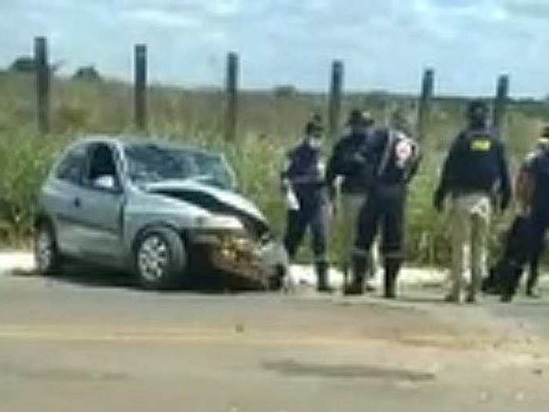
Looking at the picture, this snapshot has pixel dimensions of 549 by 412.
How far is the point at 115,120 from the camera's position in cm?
3025

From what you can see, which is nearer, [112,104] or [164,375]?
[164,375]

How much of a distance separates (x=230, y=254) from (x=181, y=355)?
17.9 ft

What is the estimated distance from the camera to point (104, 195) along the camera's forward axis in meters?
19.2

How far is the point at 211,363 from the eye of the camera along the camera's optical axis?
1249 centimetres

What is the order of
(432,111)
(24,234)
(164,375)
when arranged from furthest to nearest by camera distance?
(432,111) > (24,234) > (164,375)

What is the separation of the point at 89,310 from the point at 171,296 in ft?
6.31

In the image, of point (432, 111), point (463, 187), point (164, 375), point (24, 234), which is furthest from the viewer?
point (432, 111)

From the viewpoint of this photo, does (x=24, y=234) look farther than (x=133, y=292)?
Yes

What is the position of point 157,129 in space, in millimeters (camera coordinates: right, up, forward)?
(-1903, 1241, 28382)

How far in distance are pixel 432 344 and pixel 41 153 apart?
41.8 feet

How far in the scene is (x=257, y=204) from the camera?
2333cm

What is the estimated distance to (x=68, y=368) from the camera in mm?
12025

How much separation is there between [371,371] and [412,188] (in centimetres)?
1144

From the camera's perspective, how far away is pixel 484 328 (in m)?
15.4

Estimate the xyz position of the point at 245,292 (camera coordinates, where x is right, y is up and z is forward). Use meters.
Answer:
(-0.31, -0.92, 18.50)

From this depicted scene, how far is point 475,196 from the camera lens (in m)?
17.3

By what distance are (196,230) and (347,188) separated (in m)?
1.64

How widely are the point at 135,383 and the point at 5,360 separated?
129 centimetres

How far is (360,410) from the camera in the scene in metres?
10.8

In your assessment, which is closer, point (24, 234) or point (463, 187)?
point (463, 187)

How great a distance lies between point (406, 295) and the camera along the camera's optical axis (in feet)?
61.5

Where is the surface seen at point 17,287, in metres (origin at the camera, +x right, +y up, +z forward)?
(-2.66, -0.84, 18.10)
